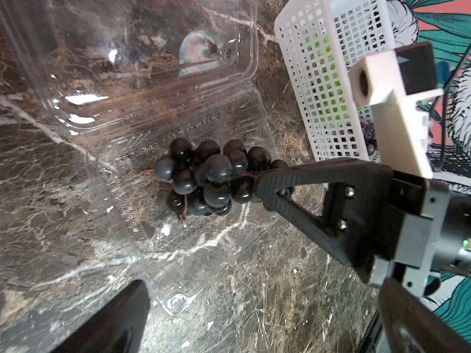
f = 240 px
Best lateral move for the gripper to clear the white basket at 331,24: left.
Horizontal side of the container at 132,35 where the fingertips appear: right
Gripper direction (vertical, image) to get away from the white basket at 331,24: down.
